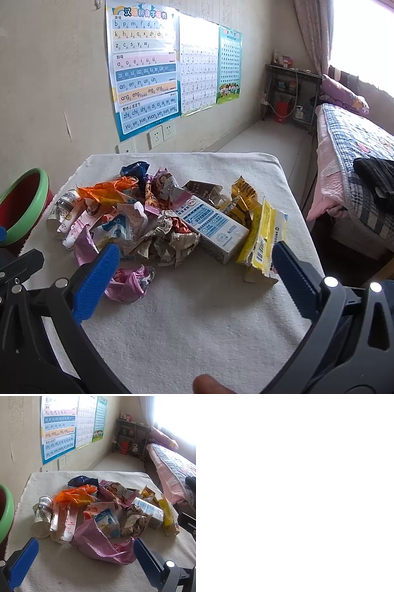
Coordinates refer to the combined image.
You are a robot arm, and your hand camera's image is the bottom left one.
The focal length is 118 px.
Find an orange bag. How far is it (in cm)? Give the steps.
Location: (75, 495)
Opposite edges: (56, 502), (91, 493)
Span in the image = sqrt((91 - 56)^2 + (502 - 493)^2) = 36 px
Actual span: about 9.2 cm
Depth = focal length * actual span / span in the image = 118 * 9.2 / 36 = 30.2 cm
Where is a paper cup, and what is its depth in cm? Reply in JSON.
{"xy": [42, 517], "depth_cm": 23.2}
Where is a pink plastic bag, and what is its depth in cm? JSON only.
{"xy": [95, 544], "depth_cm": 20.6}
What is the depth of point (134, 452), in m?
2.104
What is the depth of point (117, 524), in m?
0.242
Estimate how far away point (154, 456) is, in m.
1.077
